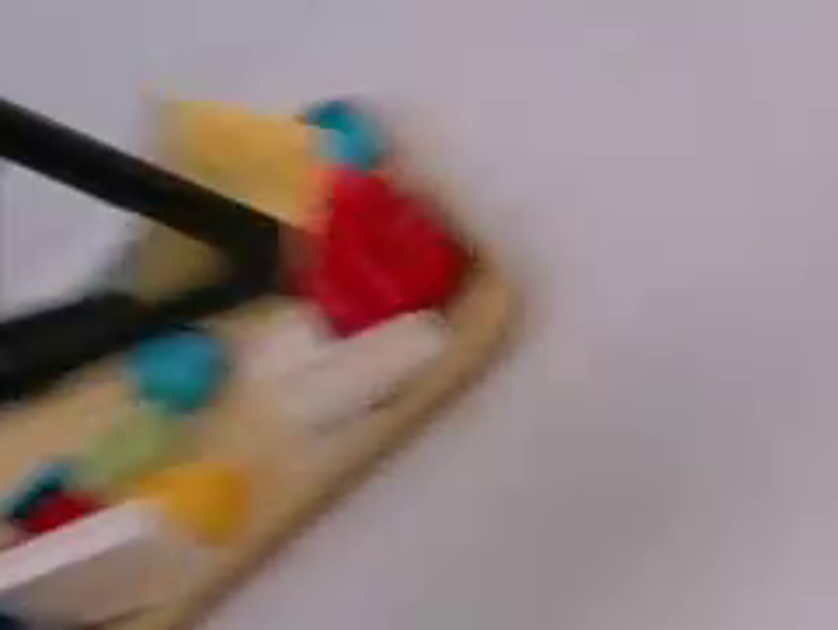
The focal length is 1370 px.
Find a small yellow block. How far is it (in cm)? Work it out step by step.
Position in the image: (206, 492)
Edges: (162, 473), (246, 515)
Size in pixels = sqrt((246 - 162)**2 + (515 - 473)**2) = 94 px
True size ~ 3.5 cm
Depth = focal length * true size / size in pixels = 1370 * 3.5 / 94 = 51.0 cm
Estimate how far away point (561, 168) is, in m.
0.547
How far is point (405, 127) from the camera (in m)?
0.653
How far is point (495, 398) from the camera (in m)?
0.470
